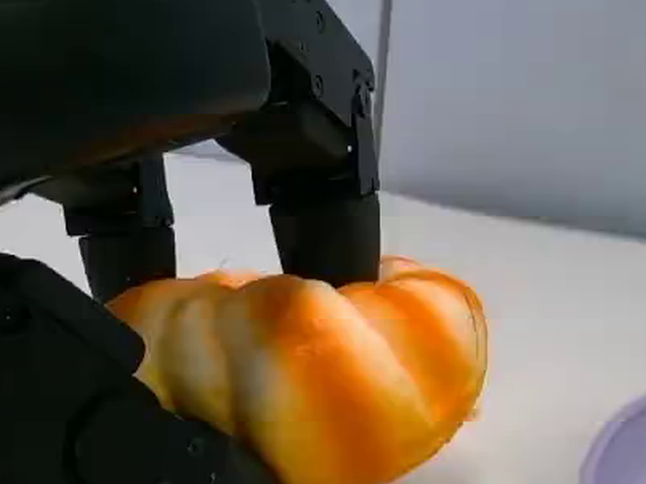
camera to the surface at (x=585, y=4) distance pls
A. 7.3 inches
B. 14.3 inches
B
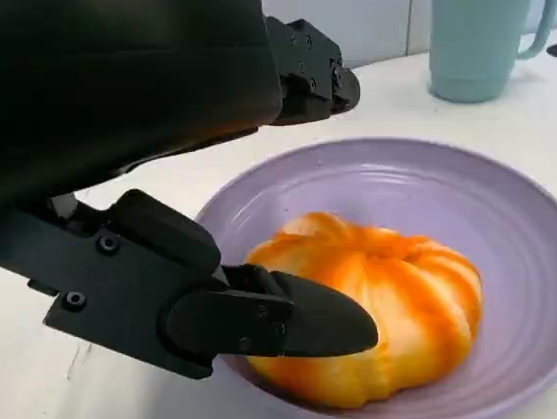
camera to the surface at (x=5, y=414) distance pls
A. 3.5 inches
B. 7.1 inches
B
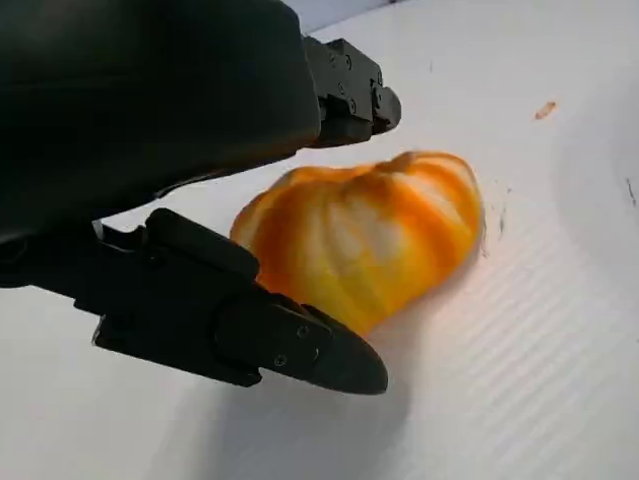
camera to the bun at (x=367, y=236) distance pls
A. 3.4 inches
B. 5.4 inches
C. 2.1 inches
B
